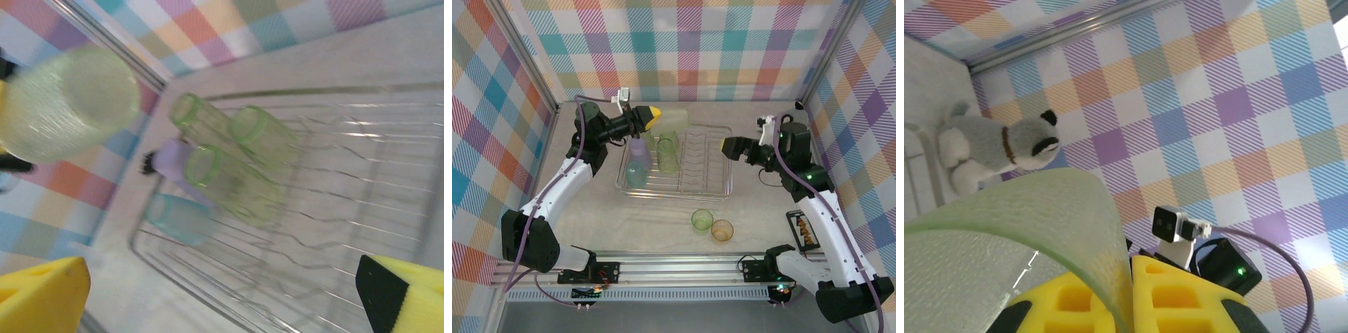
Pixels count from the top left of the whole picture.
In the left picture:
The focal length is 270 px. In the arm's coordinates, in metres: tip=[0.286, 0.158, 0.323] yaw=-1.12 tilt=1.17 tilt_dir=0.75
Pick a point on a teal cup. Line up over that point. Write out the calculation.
Teal cup: pixel (177, 216)
Spot straight below the gripper: (386, 330)
Offset right in the picture ≈ -0.241 m
Offset up in the picture ≈ 0.169 m
Picture right, in the arm's axes = (cos(yaw), sin(yaw)) = (cos(-1.12), sin(-1.12)) = (0.436, -0.900)
Picture up, in the arm's axes = (-sin(yaw), cos(yaw)) = (0.900, 0.436)
Move = offset right × picture right + offset up × picture up = -0.241 × (0.436, -0.900) + 0.169 × (0.900, 0.436) = (0.047, 0.291) m
Target = tip + move = (0.286, 0.158) + (0.047, 0.291) = (0.333, 0.449) m
Length of the move = √(0.047² + 0.291²) = 0.295 m
Lined up to begin with (within 0.02 m)? 0.295 ≥ 0.02, so no
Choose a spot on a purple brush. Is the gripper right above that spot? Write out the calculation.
Purple brush: pixel (172, 158)
Spot straight below the gripper: (386, 330)
Offset right in the picture ≈ -0.200 m
Offset up in the picture ≈ 0.232 m
Picture right, in the arm's axes = (cos(yaw), sin(yaw)) = (cos(-1.12), sin(-1.12)) = (0.436, -0.900)
Picture up, in the arm's axes = (-sin(yaw), cos(yaw)) = (0.900, 0.436)
Move = offset right × picture right + offset up × picture up = -0.200 × (0.436, -0.900) + 0.232 × (0.900, 0.436) = (0.122, 0.281) m
Target = tip + move = (0.286, 0.158) + (0.122, 0.281) = (0.408, 0.439) m
Length of the move = √(0.122² + 0.281²) = 0.306 m
Lined up (within 0.02 m)? 0.306 ≥ 0.02, so no
